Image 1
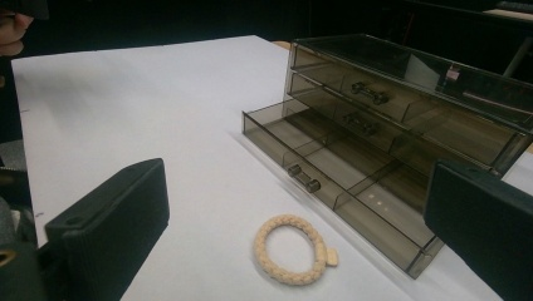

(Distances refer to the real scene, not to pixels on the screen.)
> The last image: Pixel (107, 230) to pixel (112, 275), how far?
In the real scene, pixel (107, 230) and pixel (112, 275) are separated by 1.1 cm, point to point.
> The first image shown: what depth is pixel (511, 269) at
The distance from the camera to pixel (511, 269) is 6.2 cm.
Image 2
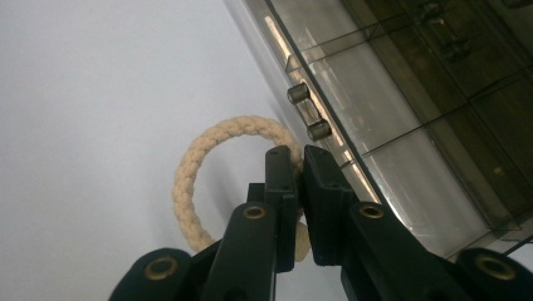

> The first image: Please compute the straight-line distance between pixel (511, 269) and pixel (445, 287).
Pixel (511, 269) and pixel (445, 287) are 16.4 cm apart.
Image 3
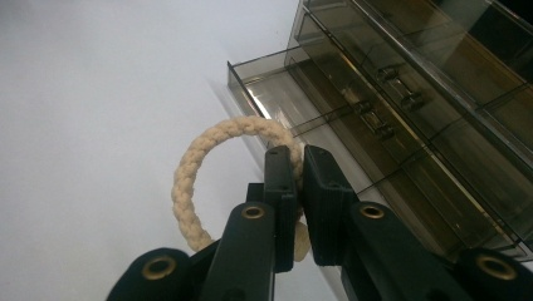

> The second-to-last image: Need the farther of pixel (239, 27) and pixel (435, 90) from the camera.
When pixel (239, 27) and pixel (435, 90) are compared by camera distance, the farther is pixel (239, 27).
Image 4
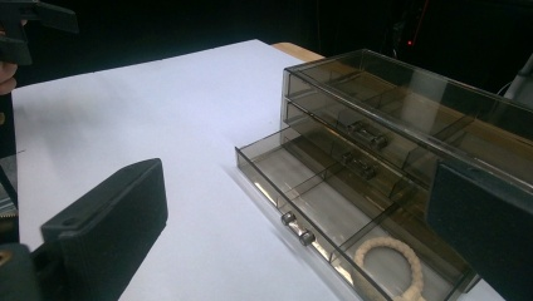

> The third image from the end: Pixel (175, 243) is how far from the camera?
Seen from the camera, pixel (175, 243) lies at a depth of 13.9 cm.
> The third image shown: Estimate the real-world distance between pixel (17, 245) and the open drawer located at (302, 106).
The distance of pixel (17, 245) from the open drawer located at (302, 106) is about 23.0 cm.
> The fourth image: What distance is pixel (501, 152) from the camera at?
Measured from the camera, pixel (501, 152) is 24.5 cm away.
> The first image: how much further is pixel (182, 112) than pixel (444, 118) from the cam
Pixel (182, 112) sits deeper in the scene than pixel (444, 118), by 15.6 cm.
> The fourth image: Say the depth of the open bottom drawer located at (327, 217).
From the look of it, the open bottom drawer located at (327, 217) is 26.1 cm from the camera.
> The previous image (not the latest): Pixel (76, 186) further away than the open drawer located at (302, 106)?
no
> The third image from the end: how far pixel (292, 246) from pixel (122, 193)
Going straight from pixel (292, 246) to pixel (122, 193) covers 10.9 cm.
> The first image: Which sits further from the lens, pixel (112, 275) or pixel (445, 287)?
Comparing how far pixel (445, 287) and pixel (112, 275) are from the camera, the farther is pixel (445, 287).
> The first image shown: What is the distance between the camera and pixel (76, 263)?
Pixel (76, 263) has a depth from the camera of 5.4 cm.
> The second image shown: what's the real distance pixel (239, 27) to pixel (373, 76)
distance from pixel (239, 27) to pixel (373, 76) is roughly 9.6 cm
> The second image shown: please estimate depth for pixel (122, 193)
Relative to the camera, pixel (122, 193) sits at a depth of 14.3 cm.
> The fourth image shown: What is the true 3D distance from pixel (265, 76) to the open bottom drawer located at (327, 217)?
The distance of pixel (265, 76) from the open bottom drawer located at (327, 217) is about 34.2 cm.
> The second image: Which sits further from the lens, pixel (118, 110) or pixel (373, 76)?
Comparing pixel (118, 110) and pixel (373, 76), the more distant object is pixel (373, 76).
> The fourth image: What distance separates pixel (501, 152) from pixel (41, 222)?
A straight line from pixel (501, 152) to pixel (41, 222) would be 42.6 cm long.
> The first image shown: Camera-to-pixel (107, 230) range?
The estimated depth of pixel (107, 230) from the camera is 6.0 cm.
